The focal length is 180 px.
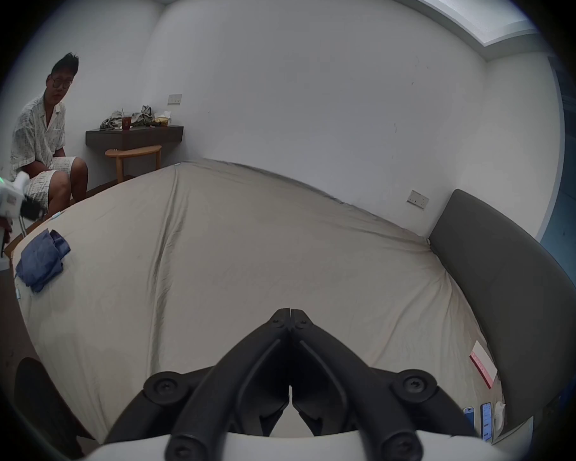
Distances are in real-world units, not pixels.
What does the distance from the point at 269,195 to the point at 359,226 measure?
52.6 centimetres

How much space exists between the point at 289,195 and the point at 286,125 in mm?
531

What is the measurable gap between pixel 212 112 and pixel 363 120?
1137 mm

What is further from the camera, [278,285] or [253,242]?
[253,242]

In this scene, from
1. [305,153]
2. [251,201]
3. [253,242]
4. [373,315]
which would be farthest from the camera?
[305,153]

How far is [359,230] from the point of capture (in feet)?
2.996

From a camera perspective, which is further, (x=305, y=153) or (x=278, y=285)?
(x=305, y=153)

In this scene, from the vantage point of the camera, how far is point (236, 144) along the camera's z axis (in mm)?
1259

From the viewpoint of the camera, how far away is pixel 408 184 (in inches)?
43.76

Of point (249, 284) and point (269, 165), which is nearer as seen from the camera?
point (249, 284)

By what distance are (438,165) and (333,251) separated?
3.757 ft

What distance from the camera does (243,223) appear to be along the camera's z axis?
2.189ft

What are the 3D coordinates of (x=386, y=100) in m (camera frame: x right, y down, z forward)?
(0.656, -0.877, 0.894)

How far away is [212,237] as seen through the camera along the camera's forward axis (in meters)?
0.545

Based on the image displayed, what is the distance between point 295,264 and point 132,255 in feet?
1.607

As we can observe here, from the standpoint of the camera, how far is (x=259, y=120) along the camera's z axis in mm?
1142

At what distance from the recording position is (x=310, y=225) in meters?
0.796

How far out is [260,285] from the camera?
0.444 m

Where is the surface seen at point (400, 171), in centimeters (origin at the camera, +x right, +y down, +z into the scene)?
(80.1, -42.4, 109.2)

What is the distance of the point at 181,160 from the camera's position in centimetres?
140.8

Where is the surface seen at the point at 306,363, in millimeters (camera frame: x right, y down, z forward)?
(9, 62, 70)

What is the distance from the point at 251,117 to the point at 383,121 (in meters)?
0.927

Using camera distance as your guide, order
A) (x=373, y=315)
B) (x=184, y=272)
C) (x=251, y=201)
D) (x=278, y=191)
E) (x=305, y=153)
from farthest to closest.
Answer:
(x=305, y=153) > (x=278, y=191) > (x=251, y=201) > (x=373, y=315) > (x=184, y=272)
